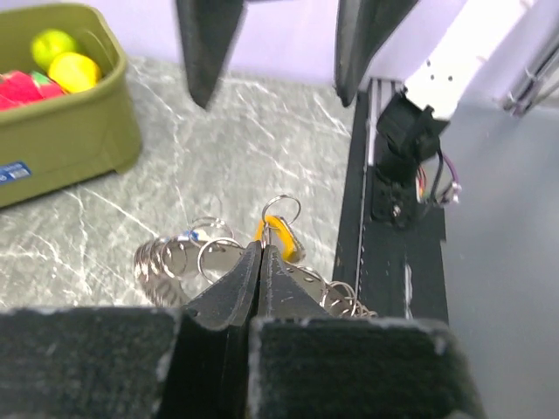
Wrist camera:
depth check: point (383, 81) beyond point (103, 71)?
Yes
In three-dimensional space, how far apart are point (495, 27) and point (55, 106)?
Looks like 0.514 meters.
Which of point (495, 27) and point (97, 404) is at the greater distance from the camera?
It would be point (495, 27).
Are the camera and point (473, 302) separated by more than 1 meter?
No
How far is point (103, 71) to point (473, 302)?
Close to 0.666 meters.
